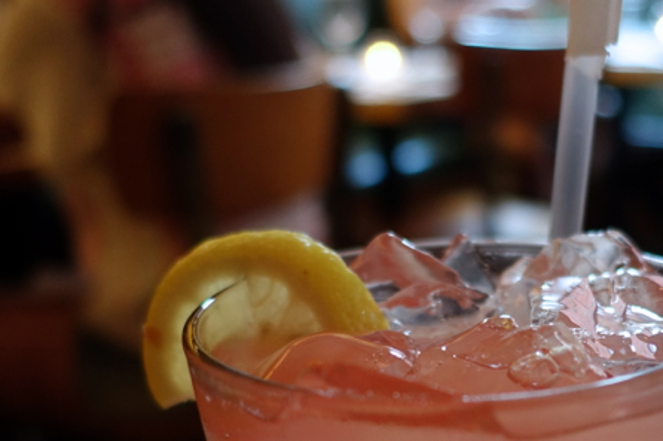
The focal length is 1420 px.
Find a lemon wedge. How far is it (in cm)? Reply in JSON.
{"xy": [277, 285], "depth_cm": 25.4}
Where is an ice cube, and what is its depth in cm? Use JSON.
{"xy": [509, 360], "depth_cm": 23.9}
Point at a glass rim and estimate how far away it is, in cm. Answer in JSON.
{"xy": [489, 398], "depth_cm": 20.5}
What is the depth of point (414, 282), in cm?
28.4
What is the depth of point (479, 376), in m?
0.236
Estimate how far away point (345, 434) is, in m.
0.213
